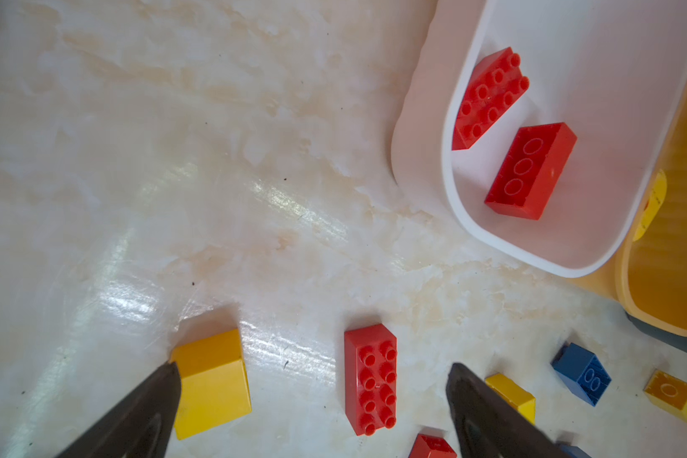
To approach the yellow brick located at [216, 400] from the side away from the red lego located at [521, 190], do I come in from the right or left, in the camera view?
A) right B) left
B) left
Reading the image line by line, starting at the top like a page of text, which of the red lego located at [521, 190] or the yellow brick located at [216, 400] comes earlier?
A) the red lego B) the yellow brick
A) the red lego
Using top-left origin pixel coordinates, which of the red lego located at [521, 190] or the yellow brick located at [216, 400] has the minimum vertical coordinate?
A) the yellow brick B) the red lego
B) the red lego
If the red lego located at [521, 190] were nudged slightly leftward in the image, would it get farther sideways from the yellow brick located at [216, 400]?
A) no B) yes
A) no
